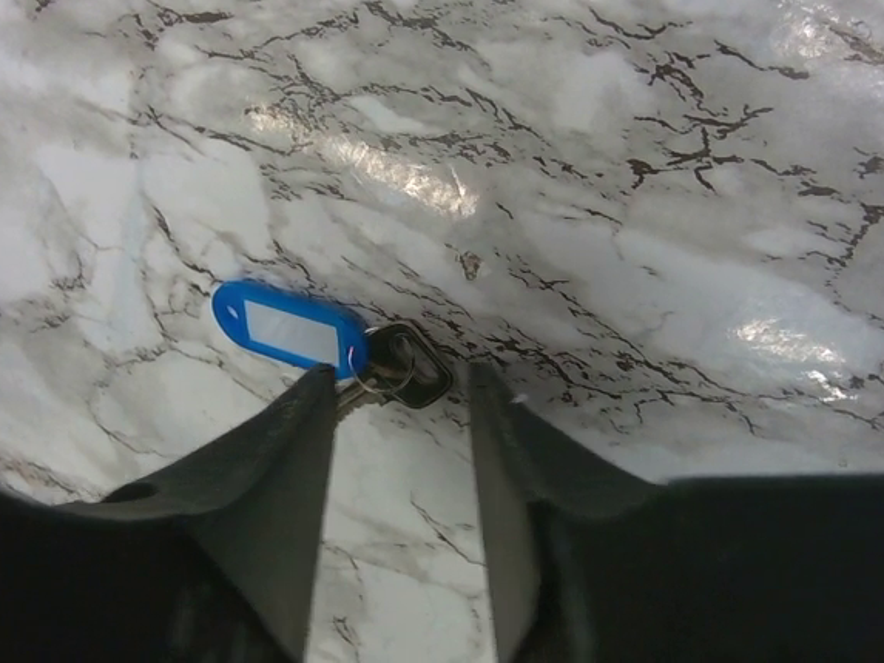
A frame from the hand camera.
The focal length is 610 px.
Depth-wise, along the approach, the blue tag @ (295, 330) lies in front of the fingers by 1.8 cm.
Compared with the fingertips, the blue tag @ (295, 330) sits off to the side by 2.9 cm to the left.
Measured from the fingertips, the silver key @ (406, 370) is 1.1 cm away.
